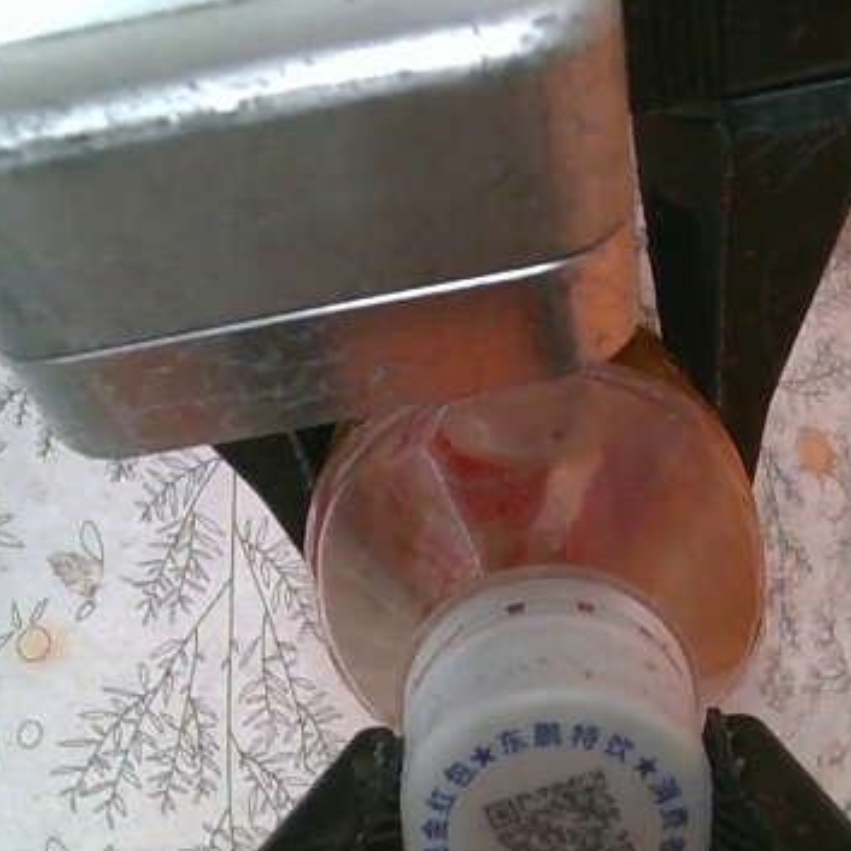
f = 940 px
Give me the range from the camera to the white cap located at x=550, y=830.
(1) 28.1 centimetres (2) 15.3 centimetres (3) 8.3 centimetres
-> (3)
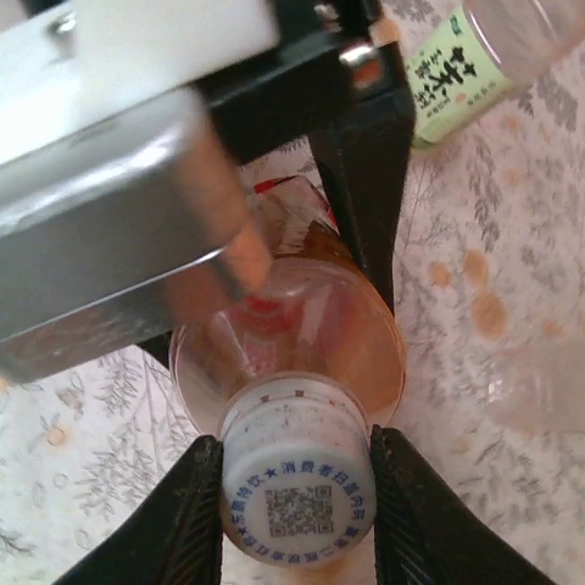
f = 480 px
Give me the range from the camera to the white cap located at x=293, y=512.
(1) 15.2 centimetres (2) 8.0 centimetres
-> (2)
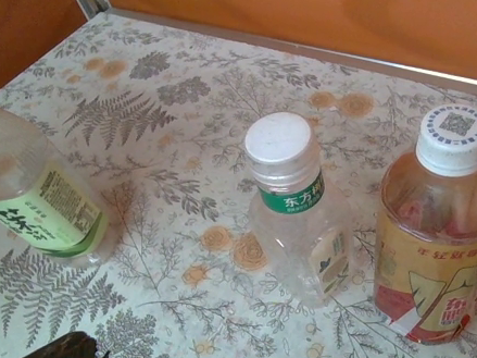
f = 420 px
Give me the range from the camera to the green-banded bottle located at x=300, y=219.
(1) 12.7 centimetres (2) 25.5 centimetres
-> (2)
